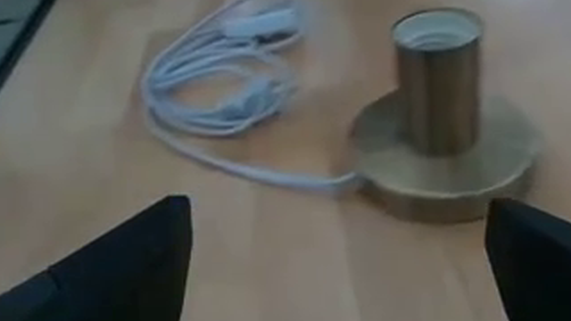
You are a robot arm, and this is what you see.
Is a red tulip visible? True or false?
False
